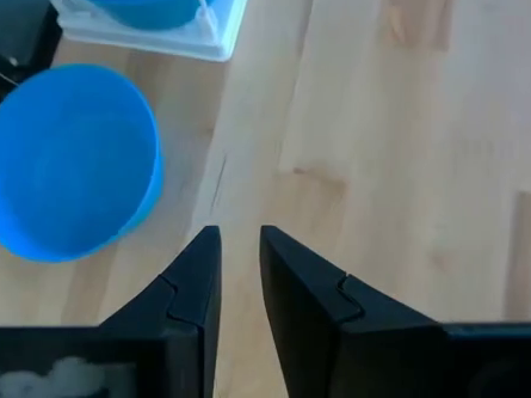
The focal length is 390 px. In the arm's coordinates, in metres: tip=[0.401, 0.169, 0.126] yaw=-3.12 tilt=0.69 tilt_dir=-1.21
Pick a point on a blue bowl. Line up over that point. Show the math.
Blue bowl: pixel (68, 164)
Spot straight below the gripper: (288, 271)
Error right in the image ≈ -0.144 m
Error up in the image ≈ 0.073 m
Image right, in the arm's axes = (cos(yaw), sin(yaw)) = (cos(-3.12), sin(-3.12)) = (-1.000, -0.022)
Image up, in the arm's axes = (-sin(yaw), cos(yaw)) = (0.022, -1.000)
Move = error right * image right + error up * image up = -0.144 * (-1.000, -0.022) + 0.073 * (0.022, -1.000) = (0.146, -0.070) m
Goal = tip + move = (0.401, 0.169) + (0.146, -0.070) = (0.547, 0.099) m
Length of the move = sqrt(0.146^2 + (-0.070)^2) = 0.162 m
Lined up already (within 0.02 m)? 0.162 >= 0.02, so no
